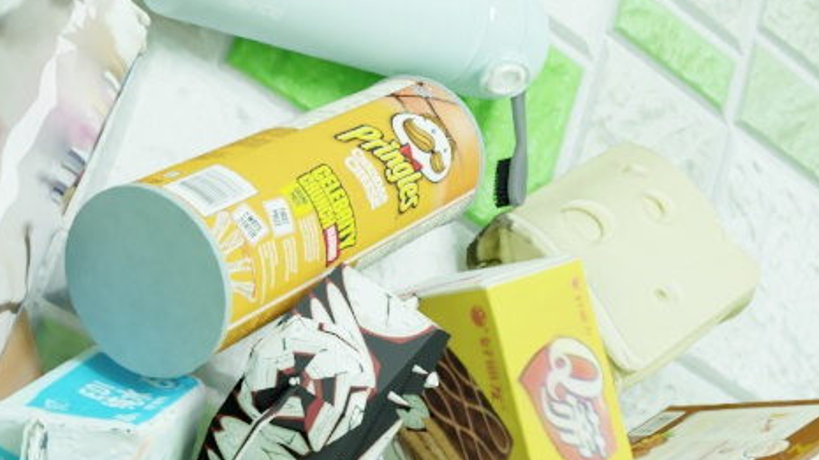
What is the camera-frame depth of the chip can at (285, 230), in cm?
68.1
